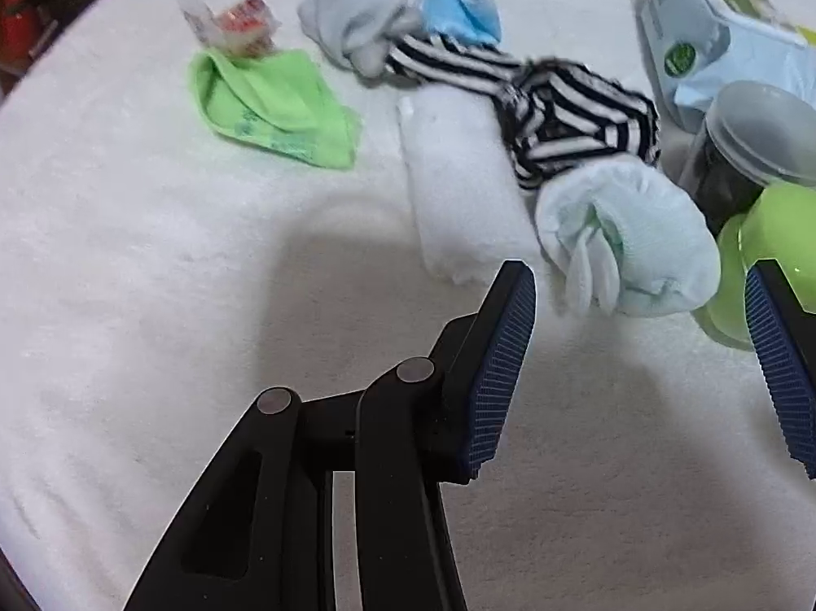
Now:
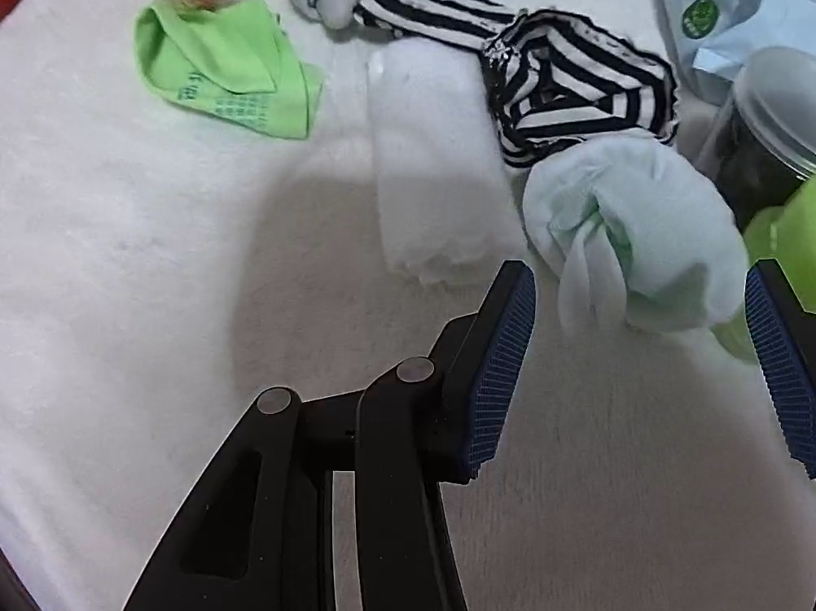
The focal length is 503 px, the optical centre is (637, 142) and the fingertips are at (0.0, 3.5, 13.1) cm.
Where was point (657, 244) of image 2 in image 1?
[645, 242]
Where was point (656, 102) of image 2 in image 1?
[642, 132]
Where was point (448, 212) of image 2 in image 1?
[474, 225]
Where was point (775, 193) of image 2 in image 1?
[743, 203]
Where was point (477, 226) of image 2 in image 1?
[499, 236]
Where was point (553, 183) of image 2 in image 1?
[559, 199]
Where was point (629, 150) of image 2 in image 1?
[620, 170]
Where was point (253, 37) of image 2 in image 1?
[297, 82]
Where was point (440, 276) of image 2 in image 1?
[470, 275]
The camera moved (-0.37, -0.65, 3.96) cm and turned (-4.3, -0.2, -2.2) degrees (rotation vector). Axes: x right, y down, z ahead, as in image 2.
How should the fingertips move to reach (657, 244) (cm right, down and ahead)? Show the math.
Same point in image 1: (645, 242)
Lens distortion: small
With the camera's turn undone = (645, 242) rotated by (4.3, 0.2, 2.2) degrees = (644, 204)
Parallax in y = 204 - 244 = -40 px
Pixels from centre = 204 - 142 = 62 px
Depth = (focal length * move down - pixels from centre * move ahead) / parallax = (503 * (-0.65) - 62 * 3.96) / (-40) = (-326.95 - 245.52) / (-40) = -572.47 / (-40) = 14.3 cm
Right of the camera = (x - centre x) * depth / focal length = (657 - 637) * 14.3 / 503 = 0.6 cm
Down from the camera = (y - centre y) * depth / focal length = (244 - 142) * 14.3 / 503 = 2.9 cm
From the fingertips = (right, down, depth) - fingertips = (0.6, 2.9, 14.3) - (0.0, 3.5, 13.1) = (0.6, -0.6, 1.2) cm
Is that point where the fingertips would close? maybe
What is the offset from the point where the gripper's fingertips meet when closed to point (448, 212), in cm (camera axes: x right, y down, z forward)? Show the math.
Same point in image 1: (474, 225)
Lens distortion: small
With the camera's turn undone = (474, 225) rotated by (4.3, 0.2, 2.2) degrees = (475, 180)
Parallax in y = 180 - 212 = -32 px
Pixels from centre = 180 - 142 = 38 px
Depth = (focal length * move down - pixels from centre * move ahead) / parallax = (503 * (-0.65) - 38 * 3.96) / (-32) = (-326.95 - 150.48) / (-32) = -477.43 / (-32) = 14.9 cm
Right of the camera ~ -5.9 cm
Down from the camera ~ 2.2 cm
From the fingertips = (right, down, depth) - fingertips = (-5.9, 2.2, 14.9) - (0.0, 3.5, 13.1) = (-5.9, -1.3, 1.8) cm
Is that point where the fingertips would close? no
